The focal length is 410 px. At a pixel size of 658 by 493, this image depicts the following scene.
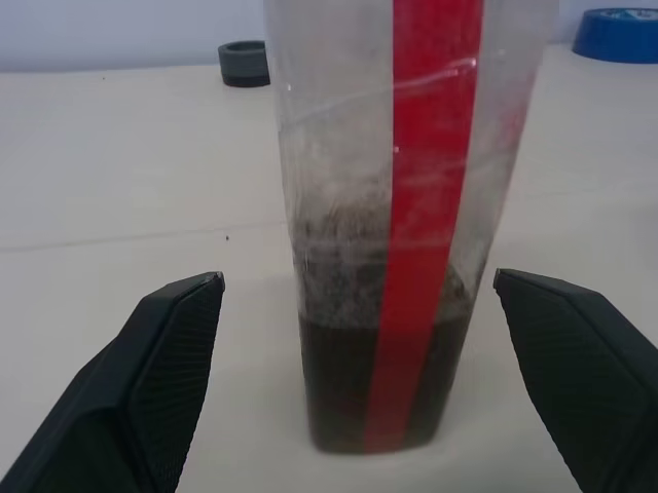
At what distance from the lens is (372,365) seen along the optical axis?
0.10 m

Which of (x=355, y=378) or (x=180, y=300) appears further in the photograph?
(x=355, y=378)

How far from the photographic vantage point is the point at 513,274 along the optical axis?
98mm

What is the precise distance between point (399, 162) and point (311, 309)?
0.04 meters

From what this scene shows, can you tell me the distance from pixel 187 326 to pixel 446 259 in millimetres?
53

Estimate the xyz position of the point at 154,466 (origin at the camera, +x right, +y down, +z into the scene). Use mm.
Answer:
(-28, 35, 63)

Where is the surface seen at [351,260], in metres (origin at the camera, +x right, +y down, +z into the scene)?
(0.004, 0.003, 0.087)

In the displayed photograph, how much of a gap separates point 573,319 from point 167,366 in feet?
0.23

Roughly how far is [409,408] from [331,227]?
0.205 ft

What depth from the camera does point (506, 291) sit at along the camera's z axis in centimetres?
10.1

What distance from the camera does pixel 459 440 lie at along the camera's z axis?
0.13 m

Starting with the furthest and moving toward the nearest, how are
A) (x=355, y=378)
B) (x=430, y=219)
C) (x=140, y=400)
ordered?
(x=355, y=378)
(x=430, y=219)
(x=140, y=400)

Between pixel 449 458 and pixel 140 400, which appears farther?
pixel 449 458

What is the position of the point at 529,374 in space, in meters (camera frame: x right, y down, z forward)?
(0.044, 0.028, 0.089)

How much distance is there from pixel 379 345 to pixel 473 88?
0.06 metres

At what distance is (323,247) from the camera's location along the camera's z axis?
87 mm

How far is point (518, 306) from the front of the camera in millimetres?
95

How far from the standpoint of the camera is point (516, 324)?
3.80 inches

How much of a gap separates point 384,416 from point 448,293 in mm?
47

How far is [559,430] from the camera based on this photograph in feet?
0.25

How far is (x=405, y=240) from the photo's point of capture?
0.272 feet

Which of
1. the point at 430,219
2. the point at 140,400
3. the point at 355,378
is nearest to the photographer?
the point at 140,400
